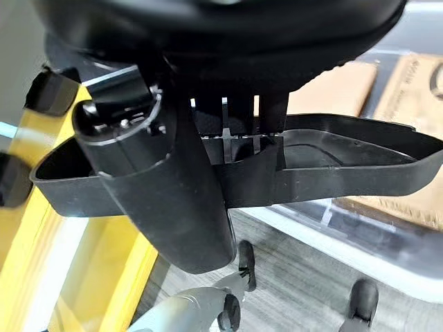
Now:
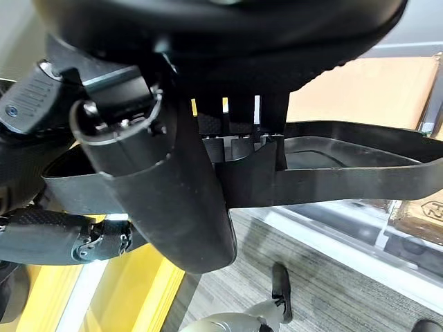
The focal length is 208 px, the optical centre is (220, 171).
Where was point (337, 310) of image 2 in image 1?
[293, 276]
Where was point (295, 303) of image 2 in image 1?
[258, 273]
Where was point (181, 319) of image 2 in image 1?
[155, 297]
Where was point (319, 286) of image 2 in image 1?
[279, 257]
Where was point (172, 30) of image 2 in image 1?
on the gripper
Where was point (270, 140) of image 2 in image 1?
on the gripper
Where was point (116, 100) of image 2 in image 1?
on the gripper
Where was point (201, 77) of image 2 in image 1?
on the gripper
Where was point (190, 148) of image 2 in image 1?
on the gripper
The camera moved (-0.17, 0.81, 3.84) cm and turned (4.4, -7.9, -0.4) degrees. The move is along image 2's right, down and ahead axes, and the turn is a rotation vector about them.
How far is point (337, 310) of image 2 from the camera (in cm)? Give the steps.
Same point in image 1: (293, 276)
Lens distortion: small
Without the rotation = (293, 276) rotated by (-4.4, 7.9, 0.4) degrees = (330, 305)
Disparity in x = 330 - 337 = -7 px, too small to triangulate
Depth: about 63.6 cm
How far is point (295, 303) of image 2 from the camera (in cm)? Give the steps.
Same point in image 1: (258, 273)
Lens distortion: small
Without the rotation = (258, 273) rotated by (-4.4, 7.9, 0.4) degrees = (290, 298)
Disparity in x = 290 - 295 = -5 px, too small to triangulate
Depth: about 70.6 cm
